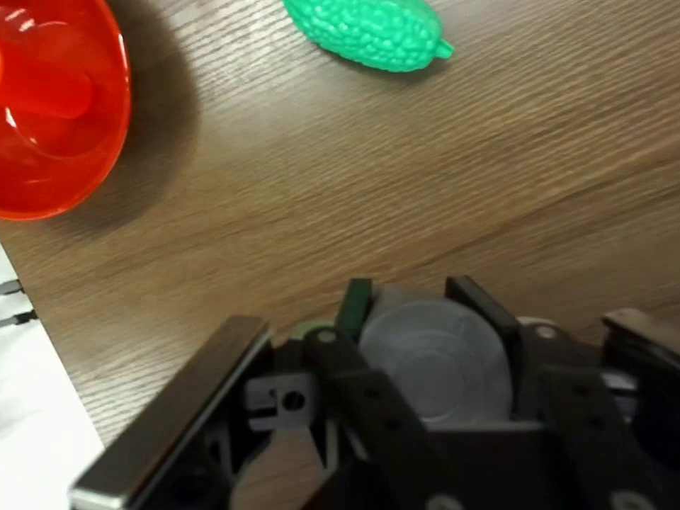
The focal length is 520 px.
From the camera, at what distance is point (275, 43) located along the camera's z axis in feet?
1.063

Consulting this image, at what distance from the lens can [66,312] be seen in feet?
1.240

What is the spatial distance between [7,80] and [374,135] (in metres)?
0.204

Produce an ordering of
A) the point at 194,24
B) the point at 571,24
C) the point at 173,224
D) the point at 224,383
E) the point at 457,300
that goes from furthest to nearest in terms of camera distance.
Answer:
the point at 173,224 → the point at 194,24 → the point at 571,24 → the point at 457,300 → the point at 224,383

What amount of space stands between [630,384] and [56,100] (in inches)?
12.88

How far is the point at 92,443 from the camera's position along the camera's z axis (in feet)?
3.902

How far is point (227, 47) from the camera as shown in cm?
32.9

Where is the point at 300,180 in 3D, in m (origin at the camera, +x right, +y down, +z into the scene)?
(-0.026, -0.048, 0.339)

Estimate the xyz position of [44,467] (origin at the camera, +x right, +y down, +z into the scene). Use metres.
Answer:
(-0.707, 0.509, 1.220)

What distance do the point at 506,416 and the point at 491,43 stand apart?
0.257 m

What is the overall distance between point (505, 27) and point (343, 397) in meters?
0.280

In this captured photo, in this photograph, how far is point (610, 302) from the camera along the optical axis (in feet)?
1.076

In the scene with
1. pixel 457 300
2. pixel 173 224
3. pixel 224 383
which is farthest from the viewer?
pixel 173 224

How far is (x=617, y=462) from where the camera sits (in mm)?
80

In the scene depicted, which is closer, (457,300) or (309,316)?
(457,300)

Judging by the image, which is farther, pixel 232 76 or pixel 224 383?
pixel 232 76

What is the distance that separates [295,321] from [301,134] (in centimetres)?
12.6

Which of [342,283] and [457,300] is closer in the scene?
[457,300]

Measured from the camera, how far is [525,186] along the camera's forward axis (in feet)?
1.054

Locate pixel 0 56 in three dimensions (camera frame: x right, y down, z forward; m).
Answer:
(-0.172, -0.101, 0.259)

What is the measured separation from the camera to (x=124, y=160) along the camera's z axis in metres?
0.351

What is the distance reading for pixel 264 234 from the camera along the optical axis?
348 mm

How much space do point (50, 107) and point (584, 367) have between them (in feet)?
1.051
